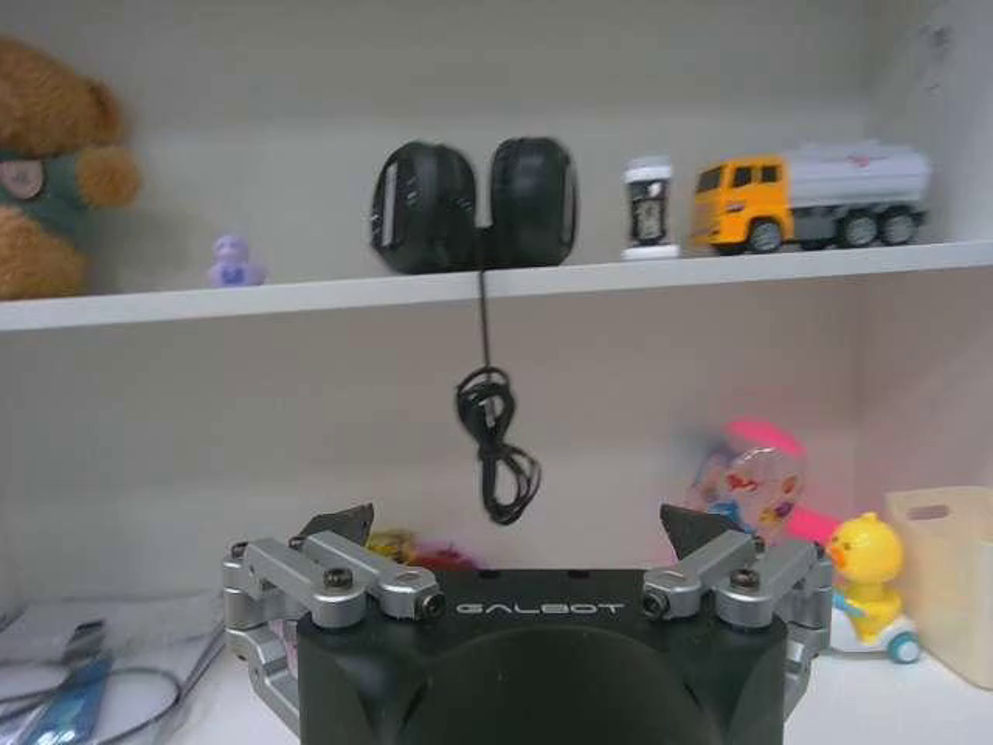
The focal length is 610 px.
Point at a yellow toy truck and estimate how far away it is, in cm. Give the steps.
Position in the image: (815, 194)
Endpoints: (695, 203), (925, 191)
Span in pixels = √((925 - 695)² + (203 - 191)²) = 230 px
Real span ≈ 21.1 cm
Distance from the camera = focal length × real span / span in pixels = 610 × 21.1 / 230 = 56.0 cm
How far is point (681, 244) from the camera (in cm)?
65.9
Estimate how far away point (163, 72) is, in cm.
59.0
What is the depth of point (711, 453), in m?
0.70
